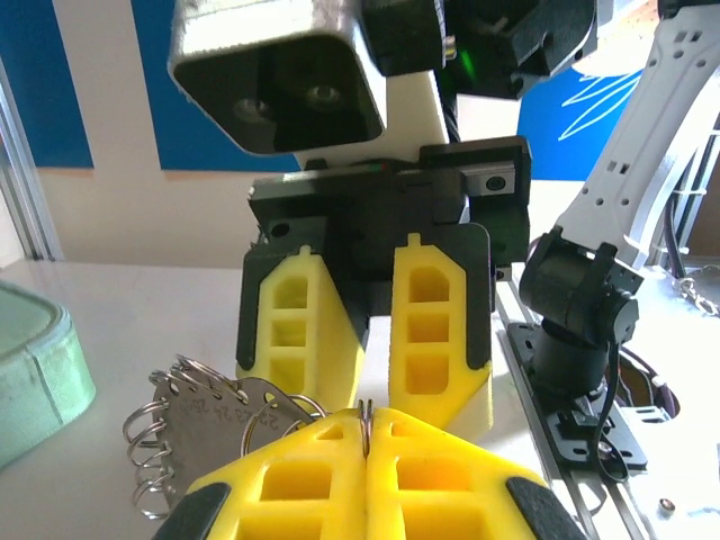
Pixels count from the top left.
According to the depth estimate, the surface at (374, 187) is 13.6 cm from the camera.
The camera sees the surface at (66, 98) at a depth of 66.1 cm.
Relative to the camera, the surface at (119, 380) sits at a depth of 43.3 cm.
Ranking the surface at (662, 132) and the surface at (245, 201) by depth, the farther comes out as the surface at (245, 201).
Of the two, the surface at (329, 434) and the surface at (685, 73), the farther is the surface at (685, 73).
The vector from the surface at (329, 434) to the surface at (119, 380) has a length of 42.9 cm.
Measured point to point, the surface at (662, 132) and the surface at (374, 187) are 30.0 cm apart.
